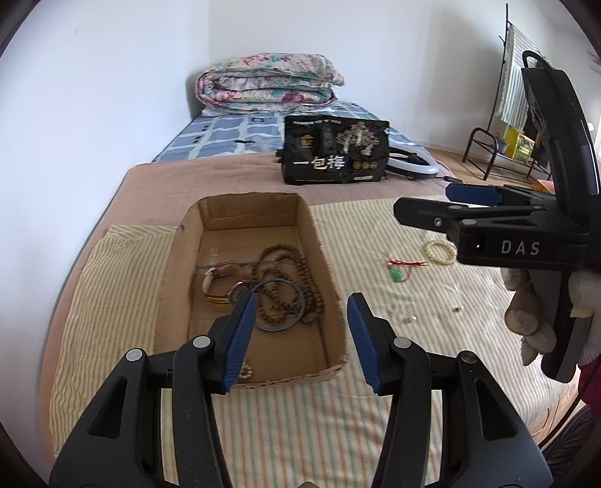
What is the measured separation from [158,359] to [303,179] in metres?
0.461

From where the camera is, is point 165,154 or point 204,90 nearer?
point 165,154

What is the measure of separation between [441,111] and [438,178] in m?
1.591

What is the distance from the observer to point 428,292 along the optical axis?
30.0cm

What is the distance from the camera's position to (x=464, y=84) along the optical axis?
1322mm

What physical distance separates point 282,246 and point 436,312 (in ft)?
0.789

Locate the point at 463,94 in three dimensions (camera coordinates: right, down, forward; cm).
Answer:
(146.5, -132.5, 139.4)

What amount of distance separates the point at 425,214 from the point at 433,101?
2078 millimetres

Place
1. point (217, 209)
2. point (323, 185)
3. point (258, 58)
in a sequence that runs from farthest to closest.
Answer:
point (258, 58) → point (323, 185) → point (217, 209)

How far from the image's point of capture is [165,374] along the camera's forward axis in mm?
63

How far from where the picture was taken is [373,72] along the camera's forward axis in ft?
4.307

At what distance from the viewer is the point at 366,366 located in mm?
78

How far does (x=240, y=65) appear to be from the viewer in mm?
837

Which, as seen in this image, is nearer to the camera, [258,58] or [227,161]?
[227,161]

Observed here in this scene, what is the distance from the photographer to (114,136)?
40.6 centimetres

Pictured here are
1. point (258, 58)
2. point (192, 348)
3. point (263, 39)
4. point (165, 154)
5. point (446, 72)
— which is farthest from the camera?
point (446, 72)

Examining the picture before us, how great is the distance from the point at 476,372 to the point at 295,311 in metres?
0.225

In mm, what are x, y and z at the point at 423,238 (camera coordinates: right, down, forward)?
(219, -9, 379)

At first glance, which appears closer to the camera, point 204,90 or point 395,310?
point 395,310

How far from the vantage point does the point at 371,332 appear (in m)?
0.084

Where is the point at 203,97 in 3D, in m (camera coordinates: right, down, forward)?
(-0.466, -0.703, 0.900)

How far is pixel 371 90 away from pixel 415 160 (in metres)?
1.219

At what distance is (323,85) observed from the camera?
98.1 cm
